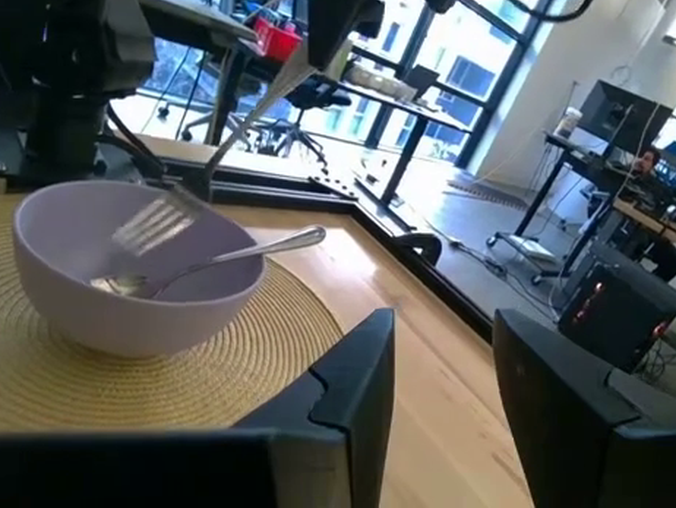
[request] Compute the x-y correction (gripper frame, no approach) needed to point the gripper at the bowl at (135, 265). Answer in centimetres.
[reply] Shift 21.9cm to the left and 8.7cm down.
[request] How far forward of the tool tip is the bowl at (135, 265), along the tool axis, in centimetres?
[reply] Looks like 23.9cm.
